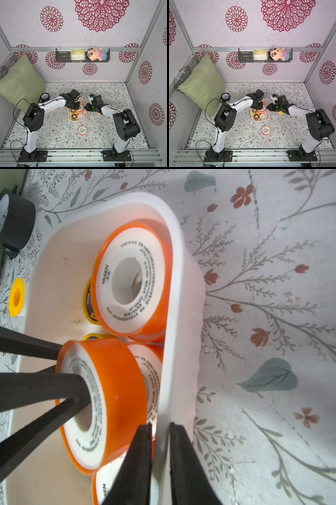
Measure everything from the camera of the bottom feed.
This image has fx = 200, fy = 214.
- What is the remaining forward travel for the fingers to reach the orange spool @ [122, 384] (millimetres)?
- about 19 millimetres
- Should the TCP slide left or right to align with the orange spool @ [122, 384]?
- left
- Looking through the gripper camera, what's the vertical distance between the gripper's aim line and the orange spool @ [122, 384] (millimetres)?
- up by 14 millimetres
